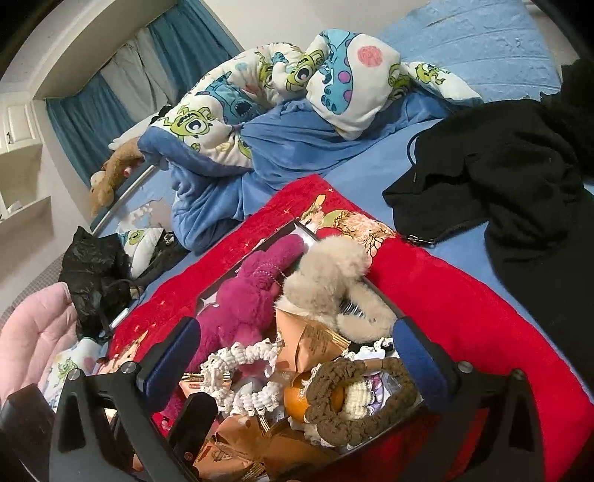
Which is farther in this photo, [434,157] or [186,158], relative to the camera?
[186,158]

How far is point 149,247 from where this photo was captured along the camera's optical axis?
109.7cm

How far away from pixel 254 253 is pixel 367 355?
8.77 inches

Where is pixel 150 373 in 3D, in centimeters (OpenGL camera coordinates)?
(-5.3, -4.4, -6.2)

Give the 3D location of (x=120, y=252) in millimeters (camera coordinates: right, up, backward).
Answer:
(-1006, -3, -1026)

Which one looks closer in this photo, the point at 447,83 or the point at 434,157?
the point at 434,157

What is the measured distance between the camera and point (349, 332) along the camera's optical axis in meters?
0.156

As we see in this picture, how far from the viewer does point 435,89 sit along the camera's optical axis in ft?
1.502

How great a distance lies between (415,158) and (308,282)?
0.290 metres

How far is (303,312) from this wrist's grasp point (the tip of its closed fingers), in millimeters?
35

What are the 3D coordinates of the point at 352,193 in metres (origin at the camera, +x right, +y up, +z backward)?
(0.110, 0.115, -0.431)

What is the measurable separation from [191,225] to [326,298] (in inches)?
27.78

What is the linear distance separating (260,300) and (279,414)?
114 mm

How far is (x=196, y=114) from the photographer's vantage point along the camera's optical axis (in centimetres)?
64.3

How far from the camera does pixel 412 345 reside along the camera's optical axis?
0.085m

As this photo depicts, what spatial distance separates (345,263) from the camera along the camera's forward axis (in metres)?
0.175

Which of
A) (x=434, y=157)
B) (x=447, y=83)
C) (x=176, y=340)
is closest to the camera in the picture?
(x=176, y=340)

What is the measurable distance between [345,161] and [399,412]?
665 mm

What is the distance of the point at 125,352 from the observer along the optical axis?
18.36 inches

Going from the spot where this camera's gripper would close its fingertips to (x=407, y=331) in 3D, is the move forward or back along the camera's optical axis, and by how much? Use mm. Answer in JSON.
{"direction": "back", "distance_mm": 36}

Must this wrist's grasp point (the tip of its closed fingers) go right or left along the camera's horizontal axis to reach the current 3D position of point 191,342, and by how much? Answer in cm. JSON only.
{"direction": "left", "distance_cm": 5.1}

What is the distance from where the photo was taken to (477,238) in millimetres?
184

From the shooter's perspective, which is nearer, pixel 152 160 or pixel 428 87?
pixel 428 87

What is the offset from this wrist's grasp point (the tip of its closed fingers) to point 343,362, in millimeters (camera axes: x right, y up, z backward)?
(28, -31, 3)

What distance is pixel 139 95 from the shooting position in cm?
123.2

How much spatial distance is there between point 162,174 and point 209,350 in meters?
1.218

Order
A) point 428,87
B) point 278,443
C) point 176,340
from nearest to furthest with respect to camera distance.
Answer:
point 176,340 < point 278,443 < point 428,87
